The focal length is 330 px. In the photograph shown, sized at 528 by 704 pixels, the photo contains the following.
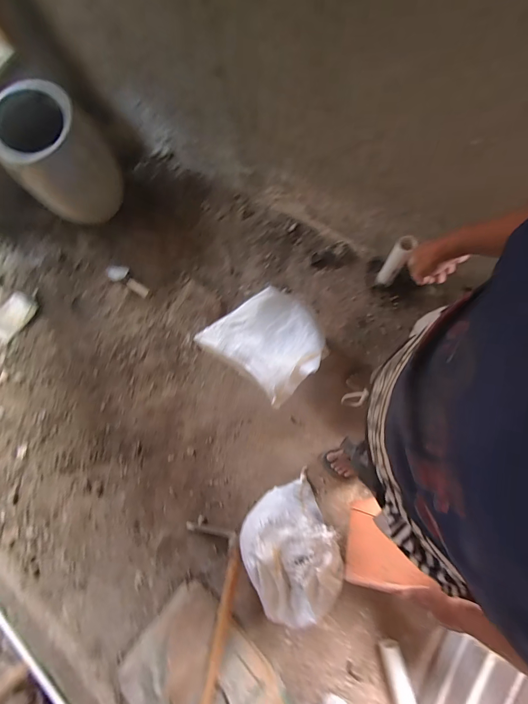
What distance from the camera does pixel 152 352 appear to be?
1.48m

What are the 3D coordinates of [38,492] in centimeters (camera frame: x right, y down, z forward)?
(-86.8, 54.1, 127.2)

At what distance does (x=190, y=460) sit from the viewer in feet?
4.28

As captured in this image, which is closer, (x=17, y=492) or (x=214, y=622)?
(x=214, y=622)

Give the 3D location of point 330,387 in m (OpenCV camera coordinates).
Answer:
(0.275, 0.145, 1.363)

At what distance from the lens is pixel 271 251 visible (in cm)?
144.2

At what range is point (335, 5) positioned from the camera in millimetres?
685

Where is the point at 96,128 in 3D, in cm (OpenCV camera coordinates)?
(-77.2, -103.0, 152.3)

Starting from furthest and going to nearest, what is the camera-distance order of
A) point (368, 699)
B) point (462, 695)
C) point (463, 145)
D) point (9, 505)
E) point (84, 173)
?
point (84, 173) > point (9, 505) > point (368, 699) > point (462, 695) > point (463, 145)

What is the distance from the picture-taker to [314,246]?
4.777 feet

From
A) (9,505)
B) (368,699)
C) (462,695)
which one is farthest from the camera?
(9,505)

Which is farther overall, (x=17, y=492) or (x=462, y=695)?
(x=17, y=492)

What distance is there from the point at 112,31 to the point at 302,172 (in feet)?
2.59

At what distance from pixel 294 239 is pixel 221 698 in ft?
5.28

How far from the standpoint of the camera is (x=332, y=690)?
1.07 meters

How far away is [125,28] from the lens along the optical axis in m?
1.10

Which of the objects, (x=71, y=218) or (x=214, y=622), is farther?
(x=71, y=218)

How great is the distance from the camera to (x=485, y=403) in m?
0.21

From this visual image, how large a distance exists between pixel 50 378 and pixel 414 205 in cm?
153.5

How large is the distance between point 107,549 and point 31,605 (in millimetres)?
277

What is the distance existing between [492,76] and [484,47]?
5.3cm

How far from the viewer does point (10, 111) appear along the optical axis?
1150 millimetres

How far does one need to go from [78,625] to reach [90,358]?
0.96 m
